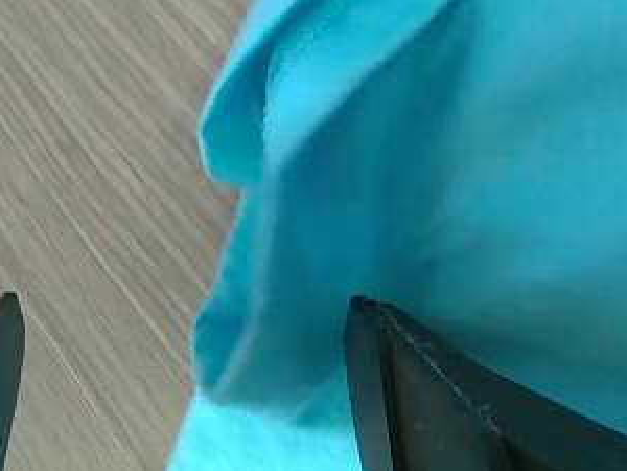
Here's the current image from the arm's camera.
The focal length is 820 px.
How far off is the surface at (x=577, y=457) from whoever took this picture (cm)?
7.9cm
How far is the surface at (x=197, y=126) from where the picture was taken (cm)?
18.2cm
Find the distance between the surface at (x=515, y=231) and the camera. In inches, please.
5.7in
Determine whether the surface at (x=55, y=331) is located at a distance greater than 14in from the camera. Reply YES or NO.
NO
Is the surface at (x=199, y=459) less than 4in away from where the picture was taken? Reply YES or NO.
NO
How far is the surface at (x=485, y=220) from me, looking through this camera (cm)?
14.8cm
